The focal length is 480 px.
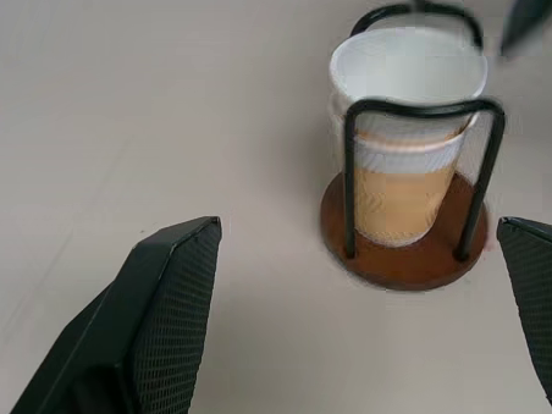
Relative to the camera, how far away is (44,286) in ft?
1.011

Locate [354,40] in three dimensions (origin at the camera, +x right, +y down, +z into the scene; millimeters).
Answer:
(40, -84, 238)

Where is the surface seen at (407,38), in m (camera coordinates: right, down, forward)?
(0.067, -0.087, 0.241)

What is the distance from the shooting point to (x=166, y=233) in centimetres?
9.0

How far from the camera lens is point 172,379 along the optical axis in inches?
2.95

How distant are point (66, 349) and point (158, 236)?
0.090 feet

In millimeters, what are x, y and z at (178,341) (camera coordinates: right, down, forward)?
(-15, 21, 77)

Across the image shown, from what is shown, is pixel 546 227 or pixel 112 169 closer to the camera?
pixel 546 227

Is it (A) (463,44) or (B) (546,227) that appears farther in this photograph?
(A) (463,44)

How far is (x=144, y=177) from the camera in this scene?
0.355 meters

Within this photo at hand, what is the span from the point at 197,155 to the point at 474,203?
20.3 centimetres

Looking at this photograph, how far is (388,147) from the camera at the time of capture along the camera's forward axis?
218 millimetres

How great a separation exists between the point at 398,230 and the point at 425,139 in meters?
0.072

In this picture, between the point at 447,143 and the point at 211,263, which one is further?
the point at 447,143

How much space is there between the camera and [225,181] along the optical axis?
34.0cm

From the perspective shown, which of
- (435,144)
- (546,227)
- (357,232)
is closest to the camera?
(546,227)

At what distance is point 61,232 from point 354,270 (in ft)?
0.649

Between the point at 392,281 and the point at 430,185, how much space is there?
0.062 metres

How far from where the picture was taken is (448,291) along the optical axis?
0.268m

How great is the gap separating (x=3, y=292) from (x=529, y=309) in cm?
31.1

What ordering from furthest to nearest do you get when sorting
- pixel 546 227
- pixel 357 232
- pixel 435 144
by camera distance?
pixel 357 232 → pixel 435 144 → pixel 546 227

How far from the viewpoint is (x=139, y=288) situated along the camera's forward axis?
0.070 meters

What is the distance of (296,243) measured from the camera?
300 millimetres
